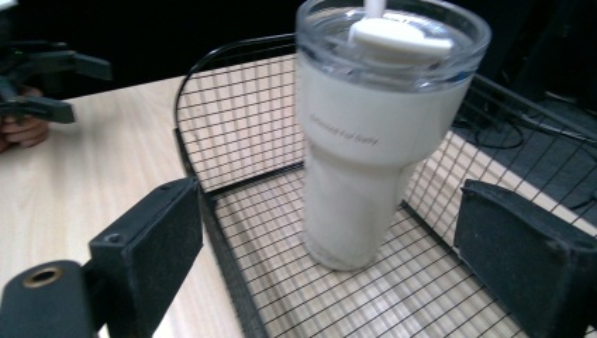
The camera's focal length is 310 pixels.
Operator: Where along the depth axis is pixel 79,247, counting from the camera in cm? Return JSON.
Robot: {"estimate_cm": 29.3}
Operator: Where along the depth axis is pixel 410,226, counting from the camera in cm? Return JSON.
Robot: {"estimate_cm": 32.5}
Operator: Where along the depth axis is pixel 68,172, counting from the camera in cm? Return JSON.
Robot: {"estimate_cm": 36.3}
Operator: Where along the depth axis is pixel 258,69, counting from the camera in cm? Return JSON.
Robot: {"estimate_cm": 58.0}
